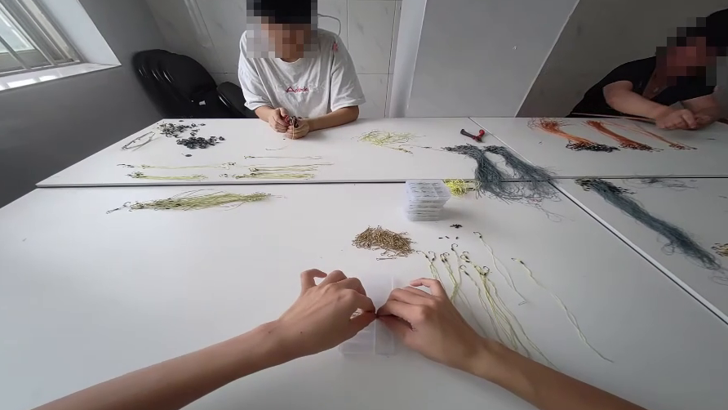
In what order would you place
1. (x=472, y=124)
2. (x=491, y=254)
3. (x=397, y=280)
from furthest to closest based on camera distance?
1. (x=472, y=124)
2. (x=491, y=254)
3. (x=397, y=280)

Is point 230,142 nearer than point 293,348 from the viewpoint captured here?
No

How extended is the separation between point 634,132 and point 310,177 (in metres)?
1.185

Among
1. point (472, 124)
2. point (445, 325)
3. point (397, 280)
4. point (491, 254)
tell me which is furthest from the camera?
point (472, 124)

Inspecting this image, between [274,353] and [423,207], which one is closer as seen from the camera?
[274,353]

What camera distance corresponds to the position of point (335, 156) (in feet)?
2.453

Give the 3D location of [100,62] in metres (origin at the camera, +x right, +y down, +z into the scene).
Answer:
(-1.076, -0.762, 1.126)

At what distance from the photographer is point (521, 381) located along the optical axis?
8.65 inches

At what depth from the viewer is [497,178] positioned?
25.70 inches

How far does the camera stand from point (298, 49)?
80.8cm

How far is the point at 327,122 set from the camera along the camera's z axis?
931 millimetres

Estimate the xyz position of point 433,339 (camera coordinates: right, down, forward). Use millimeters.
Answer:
(71, 182, 245)

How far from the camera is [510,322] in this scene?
324 mm

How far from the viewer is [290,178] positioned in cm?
61.9

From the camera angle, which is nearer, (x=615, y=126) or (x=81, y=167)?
(x=81, y=167)

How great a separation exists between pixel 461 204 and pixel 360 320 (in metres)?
0.398

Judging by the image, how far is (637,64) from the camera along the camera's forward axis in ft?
3.853

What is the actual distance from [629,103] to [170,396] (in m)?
1.529

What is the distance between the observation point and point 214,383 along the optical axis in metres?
0.197

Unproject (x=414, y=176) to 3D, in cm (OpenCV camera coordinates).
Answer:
(12.4, -9.1, 64.7)

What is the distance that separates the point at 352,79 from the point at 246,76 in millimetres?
362

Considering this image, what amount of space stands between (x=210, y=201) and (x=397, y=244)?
407 millimetres

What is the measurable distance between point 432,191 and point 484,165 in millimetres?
335
